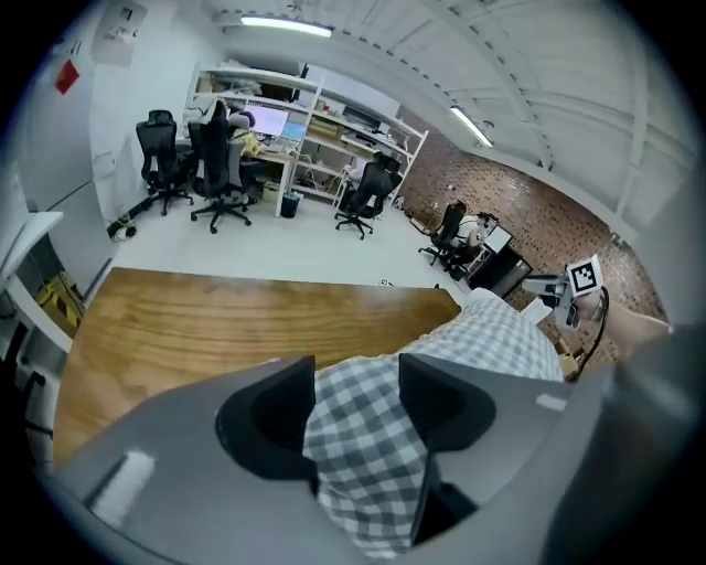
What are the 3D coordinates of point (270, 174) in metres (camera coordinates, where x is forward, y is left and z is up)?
(2.351, 1.390, 1.601)

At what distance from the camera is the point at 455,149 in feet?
10.843

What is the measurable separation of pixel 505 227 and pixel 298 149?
3.650 meters

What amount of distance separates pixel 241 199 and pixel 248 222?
0.435 m

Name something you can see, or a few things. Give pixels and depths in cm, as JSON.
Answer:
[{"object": "shelves", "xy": [320, 121], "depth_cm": 188.4}]

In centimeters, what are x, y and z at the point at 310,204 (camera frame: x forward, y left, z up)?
(244.5, 69.9, 105.0)

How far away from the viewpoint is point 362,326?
0.344 meters

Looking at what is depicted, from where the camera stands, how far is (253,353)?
21.8 cm

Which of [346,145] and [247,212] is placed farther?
[346,145]

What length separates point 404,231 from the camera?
3.290 metres

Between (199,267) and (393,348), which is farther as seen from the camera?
(199,267)

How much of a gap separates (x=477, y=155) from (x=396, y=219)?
2437 mm

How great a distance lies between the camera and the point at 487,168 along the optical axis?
264.5 centimetres

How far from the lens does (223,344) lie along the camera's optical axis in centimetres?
20.5

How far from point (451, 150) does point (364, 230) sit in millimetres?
3490

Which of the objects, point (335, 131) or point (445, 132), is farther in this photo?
point (445, 132)

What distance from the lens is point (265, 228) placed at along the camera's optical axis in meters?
1.588

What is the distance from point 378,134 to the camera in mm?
2224
